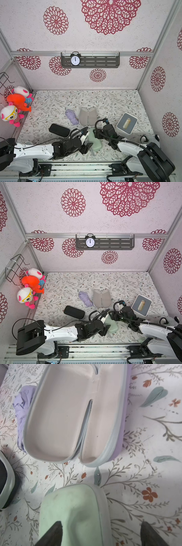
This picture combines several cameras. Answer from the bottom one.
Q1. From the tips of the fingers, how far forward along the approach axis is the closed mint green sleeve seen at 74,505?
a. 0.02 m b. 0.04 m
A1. a

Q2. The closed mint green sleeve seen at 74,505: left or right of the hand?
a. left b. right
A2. a

